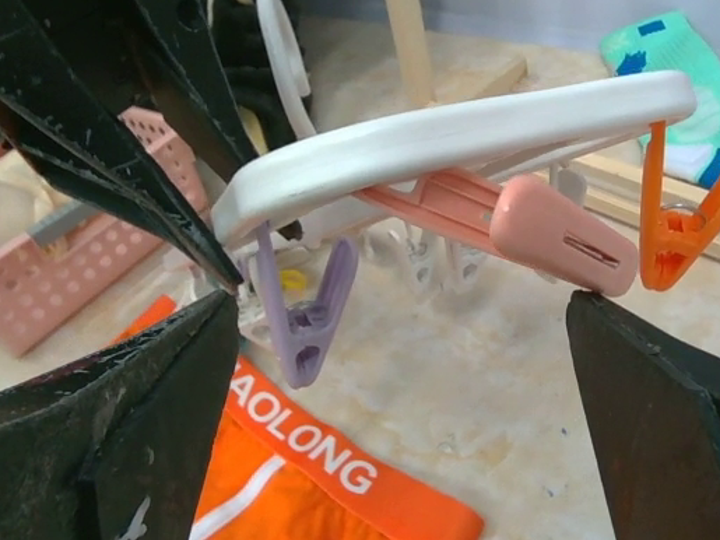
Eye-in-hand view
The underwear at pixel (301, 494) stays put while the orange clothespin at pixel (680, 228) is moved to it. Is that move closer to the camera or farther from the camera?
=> farther
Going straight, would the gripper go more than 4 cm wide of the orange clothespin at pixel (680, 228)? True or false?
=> True
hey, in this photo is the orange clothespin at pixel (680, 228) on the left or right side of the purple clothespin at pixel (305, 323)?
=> right
